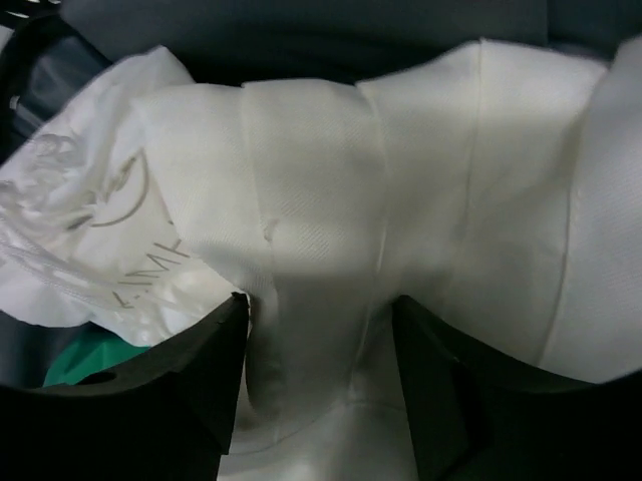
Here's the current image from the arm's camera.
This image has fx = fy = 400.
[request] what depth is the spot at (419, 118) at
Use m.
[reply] 0.120 m
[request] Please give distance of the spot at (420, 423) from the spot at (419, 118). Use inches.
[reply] 3.5 in
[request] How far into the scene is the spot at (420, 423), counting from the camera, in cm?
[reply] 10.9 cm
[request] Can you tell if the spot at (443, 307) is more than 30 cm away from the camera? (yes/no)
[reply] no
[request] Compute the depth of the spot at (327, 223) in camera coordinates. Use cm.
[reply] 11.9 cm
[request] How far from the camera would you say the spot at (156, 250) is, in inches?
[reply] 6.1 in
